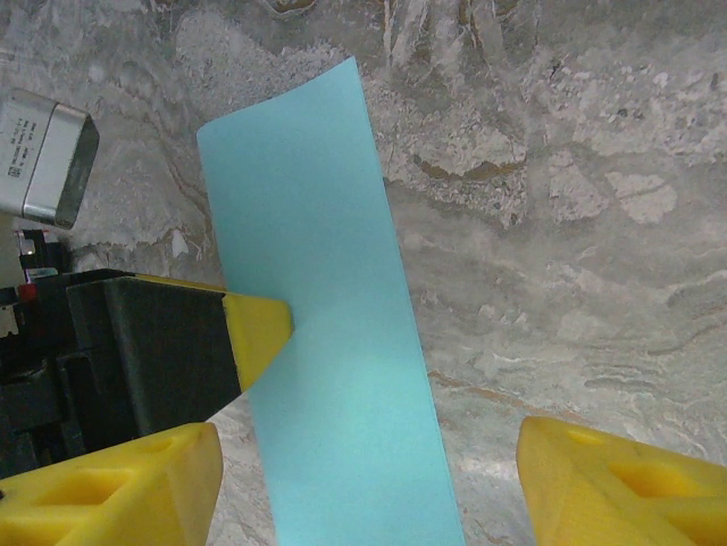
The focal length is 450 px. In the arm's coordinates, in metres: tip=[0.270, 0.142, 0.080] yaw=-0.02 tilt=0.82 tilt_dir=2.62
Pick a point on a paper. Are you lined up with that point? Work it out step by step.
Paper: at (347, 429)
Spot straight below the gripper: (510, 371)
Offset right in the picture ≈ -0.075 m
Offset up in the picture ≈ -0.042 m
Picture right, in the arm's axes = (cos(yaw), sin(yaw)) = (cos(-0.02), sin(-0.02)) = (1.000, -0.020)
Picture up, in the arm's axes = (-sin(yaw), cos(yaw)) = (0.020, 1.000)
Move = offset right * picture right + offset up * picture up = -0.075 * (1.000, -0.020) + (-0.042) * (0.020, 1.000) = (-0.076, -0.041) m
Goal = tip + move = (0.270, 0.142) + (-0.076, -0.041) = (0.194, 0.101) m
Length of the move = sqrt((-0.076)^2 + (-0.041)^2) = 0.086 m
Lined up (within 0.02 m)? 0.086 >= 0.02, so no
